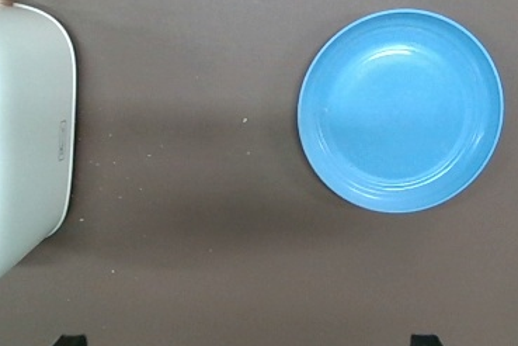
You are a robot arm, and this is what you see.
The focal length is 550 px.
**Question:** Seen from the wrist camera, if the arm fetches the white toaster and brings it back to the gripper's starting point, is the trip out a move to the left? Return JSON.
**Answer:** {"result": "yes"}

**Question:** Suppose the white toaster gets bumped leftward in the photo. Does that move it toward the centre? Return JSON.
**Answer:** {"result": "no"}

